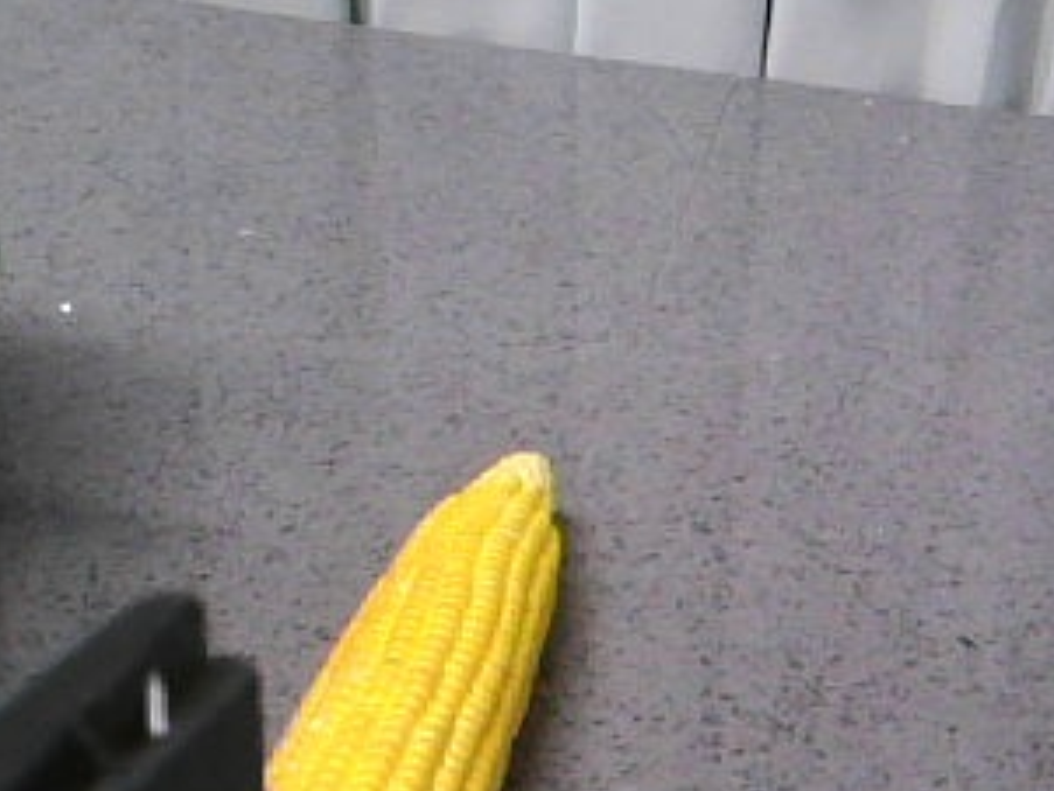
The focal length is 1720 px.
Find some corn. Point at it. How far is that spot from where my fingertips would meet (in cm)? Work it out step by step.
Where the fingertips would meet: pixel (783, 705), depth ≈ 11.7 cm
Corn: pixel (386, 764), depth ≈ 36.9 cm
Forward = object depth - fingertip depth = 36.9 - 11.7 = 25.2 cm
Right of the fingertips ≈ -7.8 cm
Down from the fingertips ≈ 8.2 cm
Straight-line distance = sqrt(forward^2 + right^2 + down^2) = sqrt(25.2^2 + (-7.8)^2 + 8.2^2) = 27.6 cm
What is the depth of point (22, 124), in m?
0.708
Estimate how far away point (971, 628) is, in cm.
48.7
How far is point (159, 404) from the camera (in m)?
0.551
